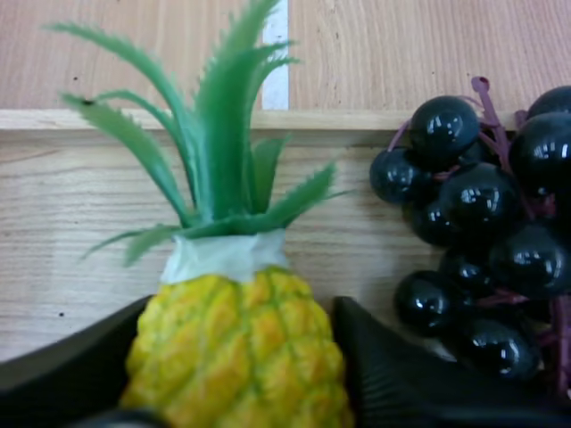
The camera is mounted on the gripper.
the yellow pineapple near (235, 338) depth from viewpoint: 7.4cm
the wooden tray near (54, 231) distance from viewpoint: 13.5cm
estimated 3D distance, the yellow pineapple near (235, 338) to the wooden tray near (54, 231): 10.3cm
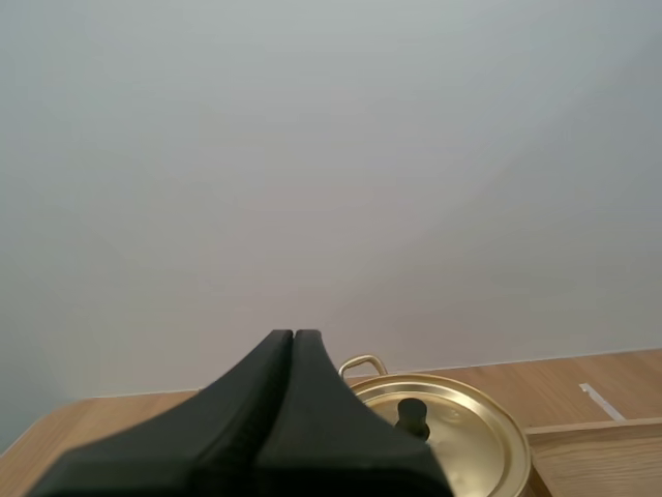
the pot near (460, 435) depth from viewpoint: 31.8cm
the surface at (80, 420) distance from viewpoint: 48.1cm
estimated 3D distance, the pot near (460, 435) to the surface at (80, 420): 44.5cm
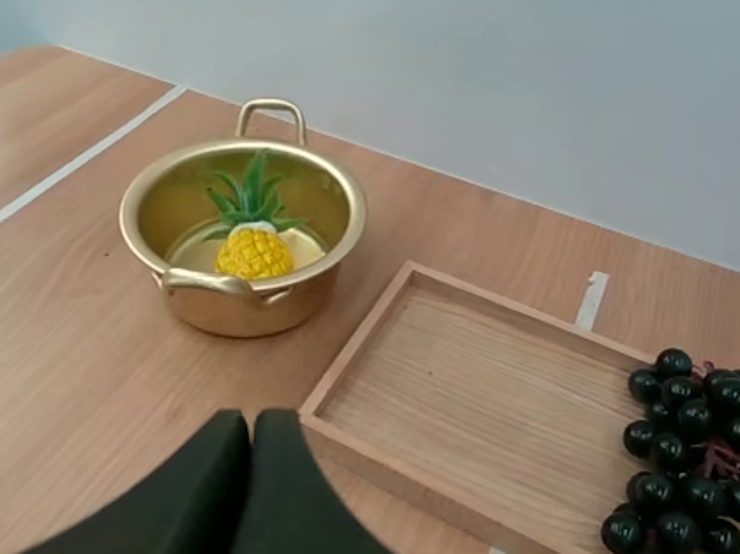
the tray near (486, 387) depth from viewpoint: 44.2cm
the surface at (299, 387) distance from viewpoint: 44.2cm
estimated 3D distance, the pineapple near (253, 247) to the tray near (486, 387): 17.4cm
